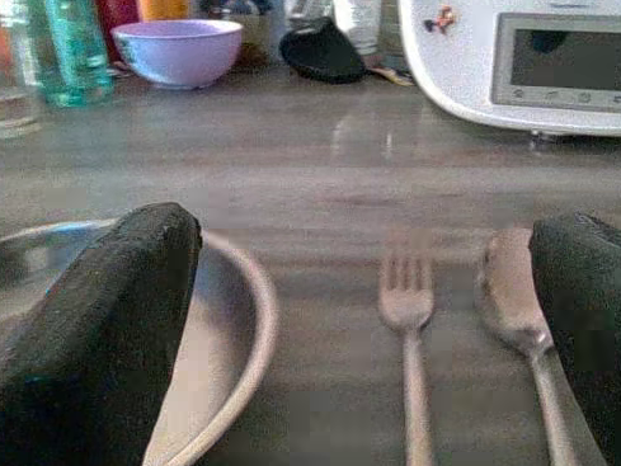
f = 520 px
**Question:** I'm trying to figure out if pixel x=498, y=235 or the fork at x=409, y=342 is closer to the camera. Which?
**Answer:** Looks like the fork at x=409, y=342.

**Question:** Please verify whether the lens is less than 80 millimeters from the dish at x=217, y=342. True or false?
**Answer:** False

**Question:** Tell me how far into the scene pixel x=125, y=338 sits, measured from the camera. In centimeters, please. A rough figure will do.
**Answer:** Estimated at 7 centimeters.

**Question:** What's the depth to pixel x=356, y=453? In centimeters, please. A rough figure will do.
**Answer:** Roughly 17 centimeters from the viewpoint.

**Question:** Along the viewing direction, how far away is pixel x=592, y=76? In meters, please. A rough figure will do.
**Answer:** About 0.40 meters from the camera.

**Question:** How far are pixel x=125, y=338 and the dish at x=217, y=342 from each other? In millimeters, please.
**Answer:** 129 millimeters

